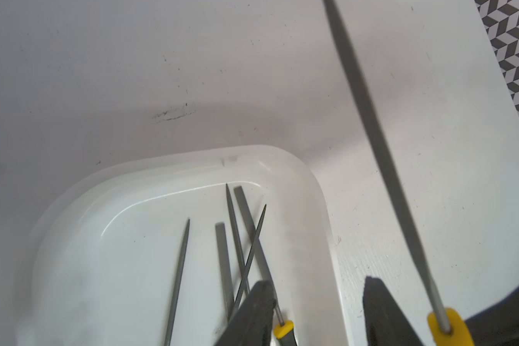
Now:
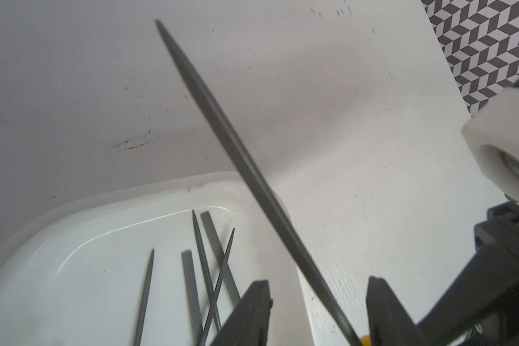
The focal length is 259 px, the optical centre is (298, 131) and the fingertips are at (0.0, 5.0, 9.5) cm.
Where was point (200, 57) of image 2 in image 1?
[238, 32]
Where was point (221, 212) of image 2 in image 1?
[253, 187]
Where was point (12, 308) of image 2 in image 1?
[60, 267]
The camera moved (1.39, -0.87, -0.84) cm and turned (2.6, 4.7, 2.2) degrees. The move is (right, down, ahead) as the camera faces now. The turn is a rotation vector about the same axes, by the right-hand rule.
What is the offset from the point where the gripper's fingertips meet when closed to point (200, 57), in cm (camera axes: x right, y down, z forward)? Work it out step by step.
Match in image 1: (238, 32)
Lens distortion: small, but non-square pixels can throw off triangulation
Depth by eye: about 28.5 cm
Right of the camera: about -10.8 cm
Down from the camera: about -7.7 cm
Offset = (right, down, depth) - fingertips = (-10.8, -7.7, 28.5) - (0.0, 5.0, 9.5) = (-10.8, -12.7, 19.0) cm
If I closed now, would that point be between the fingertips? no
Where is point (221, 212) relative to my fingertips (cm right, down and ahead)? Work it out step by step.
Match in image 1: (253, 187)
Lens distortion: small
With the camera's turn undone = (253, 187) rotated by (-2.6, -4.7, -2.2) degrees = (233, 203)
Parallax in x = 233 - 221 = 12 px
Pixels from centre = 233 - 298 = -65 px
Depth = (focal length * move right - pixels from centre * move ahead) / parallax = (259 * 1.39 - (-65) * (-0.84)) / 12 = (360.01 - 54.6) / 12 = 305.41 / 12 = 25.5 cm
Right of the camera: about -7.5 cm
Down from the camera: about 7.4 cm
Offset = (right, down, depth) - fingertips = (-7.5, 7.4, 25.5) - (0.0, 5.0, 9.5) = (-7.5, 2.4, 16.0) cm
If I closed now, would that point be between the fingertips? no
